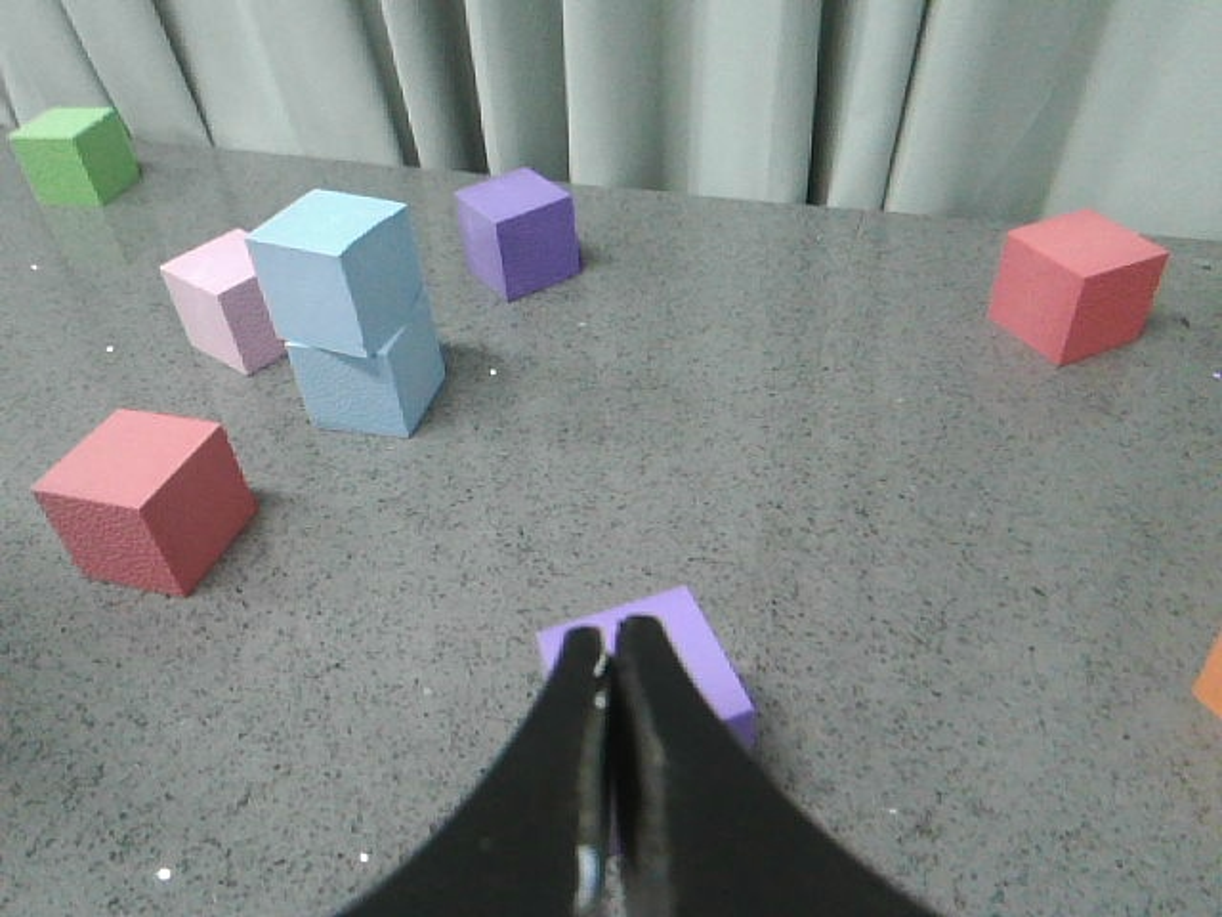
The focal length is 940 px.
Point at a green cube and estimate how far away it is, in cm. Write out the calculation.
Pixel: (75, 155)
Endpoints: (54, 107), (100, 205)
Size in the image = √((100 − 54)² + (205 − 107)²) = 108 px
Physical size ≈ 9.4 cm
Distance = focal length × physical size / size in the image = 940 × 9.4 / 108 = 81.8 cm
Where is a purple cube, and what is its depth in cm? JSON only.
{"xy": [695, 644], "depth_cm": 34.0}
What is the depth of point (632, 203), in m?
0.744
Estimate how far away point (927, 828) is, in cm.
34.6
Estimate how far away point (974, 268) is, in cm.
63.8
